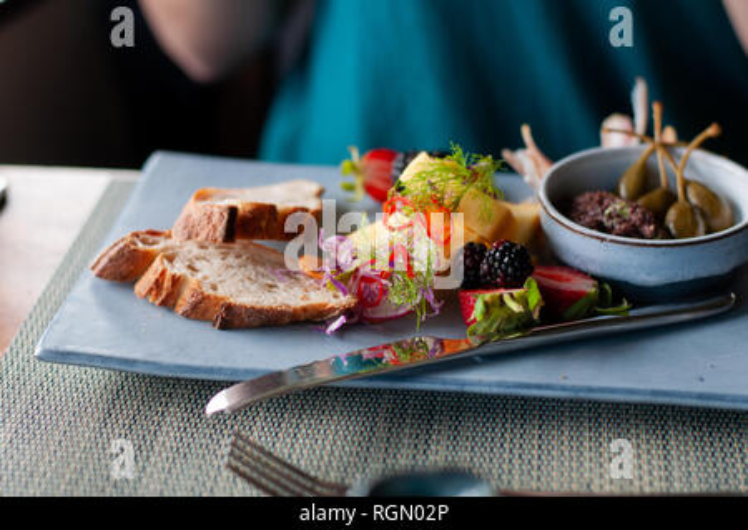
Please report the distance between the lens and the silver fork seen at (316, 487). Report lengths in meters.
About 0.43 m
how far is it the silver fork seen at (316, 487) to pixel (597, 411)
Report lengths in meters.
About 0.12 m
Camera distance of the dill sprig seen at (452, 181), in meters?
About 0.51 m
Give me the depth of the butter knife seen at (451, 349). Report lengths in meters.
About 0.47 m
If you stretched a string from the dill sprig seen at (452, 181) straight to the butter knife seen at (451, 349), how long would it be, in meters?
About 0.08 m
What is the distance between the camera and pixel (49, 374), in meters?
About 0.49 m
